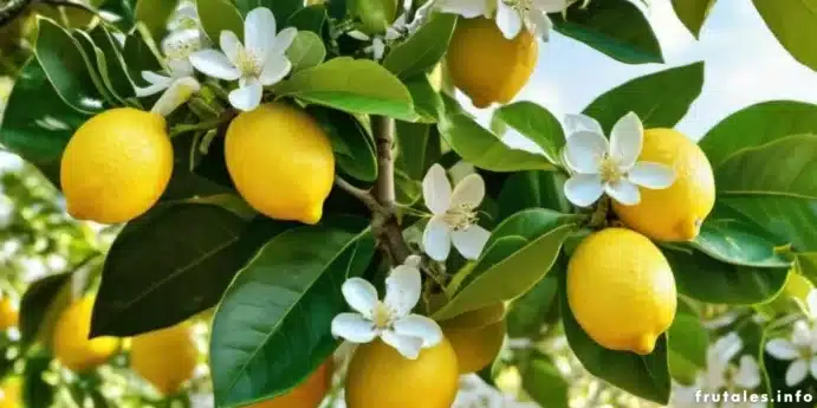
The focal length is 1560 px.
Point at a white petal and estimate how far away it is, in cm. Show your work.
Location: (627, 140)
Opposite edges: (623, 167), (631, 112)
Span in the image = sqrt((631 - 623)**2 + (167 - 112)**2) = 56 px
Physical span ~ 3.1 cm
Distance from the camera = focal length * physical span / span in the image = 1560 * 3.1 / 56 = 86.4 cm
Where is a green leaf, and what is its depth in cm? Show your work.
Location: (172, 266)
Opposite edges: (91, 323), (285, 224)
Span in the image = sqrt((285 - 91)**2 + (323 - 224)**2) = 218 px
Physical span ~ 13.6 cm
Distance from the camera = focal length * physical span / span in the image = 1560 * 13.6 / 218 = 97.3 cm
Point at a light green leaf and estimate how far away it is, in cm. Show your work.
Location: (351, 88)
Opposite edges: (278, 83), (410, 97)
Span in the image = sqrt((410 - 278)**2 + (97 - 83)**2) = 133 px
Physical span ~ 7.3 cm
Distance from the camera = focal length * physical span / span in the image = 1560 * 7.3 / 133 = 85.6 cm
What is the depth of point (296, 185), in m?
0.840
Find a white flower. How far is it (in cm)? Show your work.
Location: (609, 162)
Opposite edges: (565, 147), (672, 182)
Span in the image = sqrt((672 - 565)**2 + (182 - 147)**2) = 113 px
Physical span ~ 6.3 cm
Distance from the camera = focal length * physical span / span in the image = 1560 * 6.3 / 113 = 87.0 cm
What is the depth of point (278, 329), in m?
0.873
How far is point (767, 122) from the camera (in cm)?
95.5
